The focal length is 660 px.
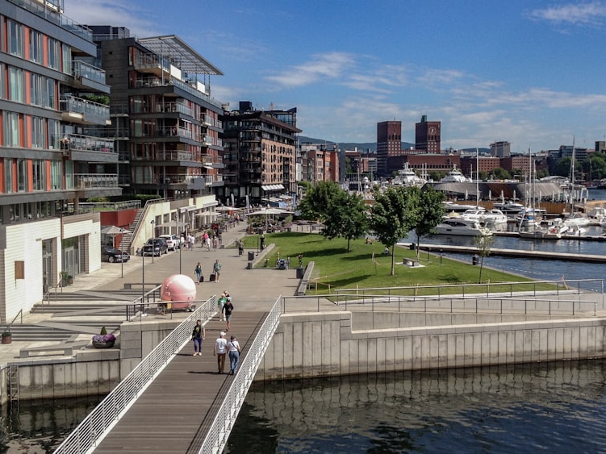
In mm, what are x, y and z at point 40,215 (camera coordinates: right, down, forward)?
(-16478, -709, 41915)

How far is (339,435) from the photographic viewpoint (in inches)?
1067

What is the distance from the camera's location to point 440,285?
40128mm

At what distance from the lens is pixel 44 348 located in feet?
101

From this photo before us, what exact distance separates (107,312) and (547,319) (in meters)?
24.6

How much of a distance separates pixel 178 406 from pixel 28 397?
13163 mm

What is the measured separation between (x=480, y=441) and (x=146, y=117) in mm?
53754

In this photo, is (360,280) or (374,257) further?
(374,257)

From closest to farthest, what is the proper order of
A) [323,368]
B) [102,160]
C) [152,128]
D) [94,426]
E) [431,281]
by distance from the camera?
[94,426]
[323,368]
[431,281]
[102,160]
[152,128]

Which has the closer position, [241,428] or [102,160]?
[241,428]

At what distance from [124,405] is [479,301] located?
914 inches

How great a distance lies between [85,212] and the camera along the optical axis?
164 feet

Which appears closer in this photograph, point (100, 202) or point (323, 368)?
point (323, 368)

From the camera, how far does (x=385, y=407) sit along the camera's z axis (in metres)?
30.1

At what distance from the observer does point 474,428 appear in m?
27.8

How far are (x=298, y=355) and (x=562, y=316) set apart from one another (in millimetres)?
15765

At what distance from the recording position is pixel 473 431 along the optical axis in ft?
90.5

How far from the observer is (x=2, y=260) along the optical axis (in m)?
35.1

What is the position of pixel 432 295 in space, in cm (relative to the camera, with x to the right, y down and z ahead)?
(760, 401, 3825)

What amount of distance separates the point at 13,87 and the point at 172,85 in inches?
1248

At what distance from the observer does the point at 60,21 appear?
145 ft

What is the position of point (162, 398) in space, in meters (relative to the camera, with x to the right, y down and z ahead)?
(-4.44, 5.44, 20.98)

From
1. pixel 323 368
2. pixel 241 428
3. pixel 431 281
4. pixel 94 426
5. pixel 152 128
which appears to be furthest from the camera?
pixel 152 128
